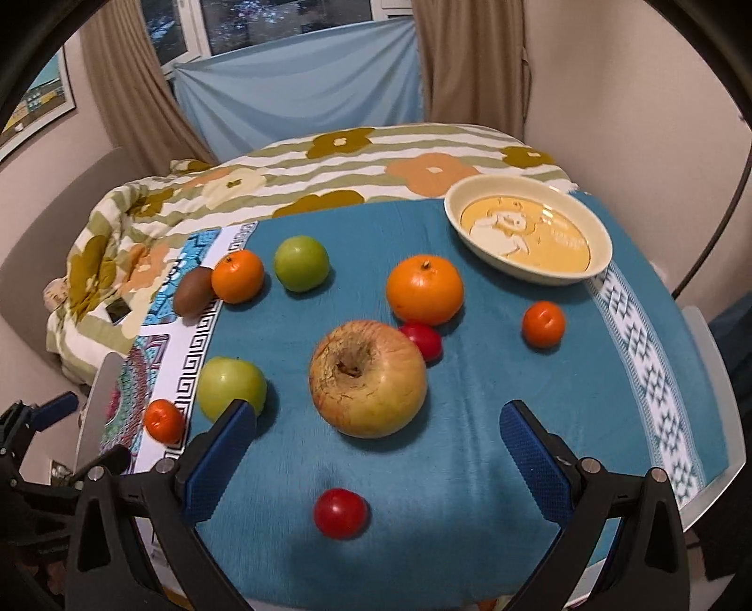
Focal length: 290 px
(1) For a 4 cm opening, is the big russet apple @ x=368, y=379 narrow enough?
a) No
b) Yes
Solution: a) No
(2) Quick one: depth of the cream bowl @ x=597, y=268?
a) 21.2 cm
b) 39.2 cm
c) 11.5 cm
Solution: a) 21.2 cm
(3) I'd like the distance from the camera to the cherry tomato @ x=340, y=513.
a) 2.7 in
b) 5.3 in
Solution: b) 5.3 in
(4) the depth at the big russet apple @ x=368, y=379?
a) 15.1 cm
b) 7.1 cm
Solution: a) 15.1 cm
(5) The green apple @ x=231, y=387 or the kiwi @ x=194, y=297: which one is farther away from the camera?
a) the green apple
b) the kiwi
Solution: b) the kiwi
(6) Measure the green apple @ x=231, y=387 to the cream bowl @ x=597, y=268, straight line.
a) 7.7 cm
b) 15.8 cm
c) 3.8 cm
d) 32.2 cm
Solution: d) 32.2 cm
